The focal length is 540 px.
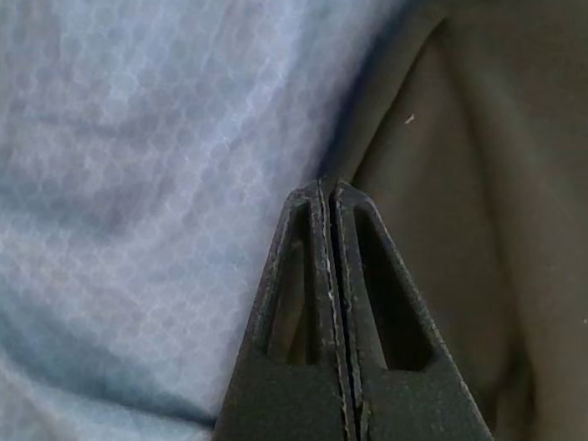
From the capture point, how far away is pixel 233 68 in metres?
0.17

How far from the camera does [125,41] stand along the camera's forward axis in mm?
162

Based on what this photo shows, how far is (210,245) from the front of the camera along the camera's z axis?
0.611 feet

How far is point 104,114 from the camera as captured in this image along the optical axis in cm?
16.5

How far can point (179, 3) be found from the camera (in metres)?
0.16

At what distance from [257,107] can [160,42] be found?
0.117ft

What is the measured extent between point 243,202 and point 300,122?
3.4cm

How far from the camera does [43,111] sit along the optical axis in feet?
0.53

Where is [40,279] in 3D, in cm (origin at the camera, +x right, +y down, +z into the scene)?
(-8.2, 1.9, 17.3)

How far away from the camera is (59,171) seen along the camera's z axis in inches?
6.52

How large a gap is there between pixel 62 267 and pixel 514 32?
168 mm

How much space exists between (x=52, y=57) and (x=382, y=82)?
4.06 inches

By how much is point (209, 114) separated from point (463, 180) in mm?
96

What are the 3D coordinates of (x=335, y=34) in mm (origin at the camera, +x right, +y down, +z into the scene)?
(14, -64, 186)

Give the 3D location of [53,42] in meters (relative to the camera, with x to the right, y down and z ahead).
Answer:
(-0.071, -0.053, 0.158)

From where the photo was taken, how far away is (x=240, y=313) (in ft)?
0.66

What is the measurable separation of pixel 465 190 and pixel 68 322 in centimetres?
14.9

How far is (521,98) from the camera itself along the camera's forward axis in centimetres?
18.8
